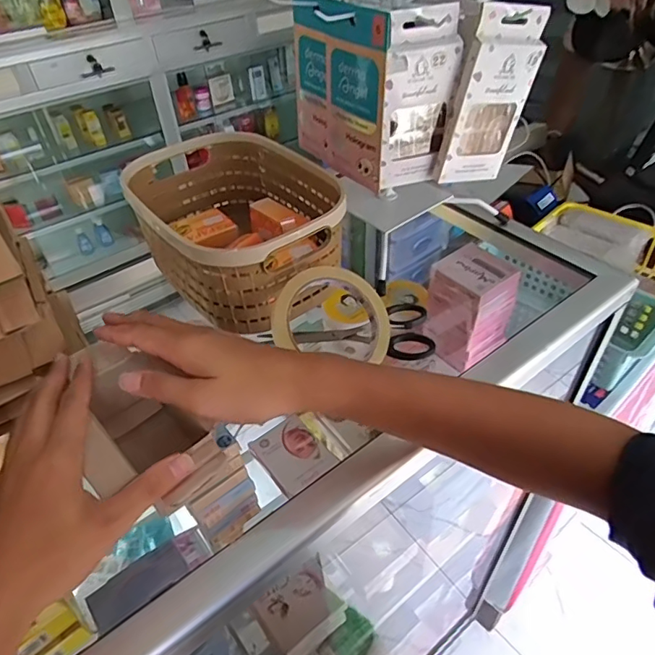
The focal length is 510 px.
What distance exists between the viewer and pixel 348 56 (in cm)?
42.0

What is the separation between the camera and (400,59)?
39.9cm

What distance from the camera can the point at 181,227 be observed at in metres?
0.542

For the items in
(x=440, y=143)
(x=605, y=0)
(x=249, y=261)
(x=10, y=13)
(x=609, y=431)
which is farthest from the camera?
(x=10, y=13)

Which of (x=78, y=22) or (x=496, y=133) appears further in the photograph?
(x=78, y=22)

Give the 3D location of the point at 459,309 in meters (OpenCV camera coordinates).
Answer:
(0.157, -0.022, 0.607)

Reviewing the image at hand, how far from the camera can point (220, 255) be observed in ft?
1.291

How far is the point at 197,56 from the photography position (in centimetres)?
167.0

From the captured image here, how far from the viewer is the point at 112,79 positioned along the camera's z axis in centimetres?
155.6

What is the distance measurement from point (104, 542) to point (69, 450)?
62 millimetres

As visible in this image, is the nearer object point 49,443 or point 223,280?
point 49,443

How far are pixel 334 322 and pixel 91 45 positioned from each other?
1355 millimetres

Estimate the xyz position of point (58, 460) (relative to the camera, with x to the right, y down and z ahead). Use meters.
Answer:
(-0.158, 0.078, 0.297)

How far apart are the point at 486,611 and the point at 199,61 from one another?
1.803m

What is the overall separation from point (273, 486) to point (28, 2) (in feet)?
5.586

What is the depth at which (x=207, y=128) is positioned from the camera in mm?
1912

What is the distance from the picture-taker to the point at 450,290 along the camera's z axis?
0.603m

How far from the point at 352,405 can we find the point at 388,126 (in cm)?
25.3

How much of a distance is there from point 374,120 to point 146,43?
1.482m

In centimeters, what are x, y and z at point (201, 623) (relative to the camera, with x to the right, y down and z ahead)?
(-13.0, 30.4, 52.1)

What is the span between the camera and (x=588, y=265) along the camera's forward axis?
20.08 inches

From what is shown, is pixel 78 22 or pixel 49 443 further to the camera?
pixel 78 22

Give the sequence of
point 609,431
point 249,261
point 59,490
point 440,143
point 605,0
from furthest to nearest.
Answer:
1. point 605,0
2. point 440,143
3. point 249,261
4. point 609,431
5. point 59,490
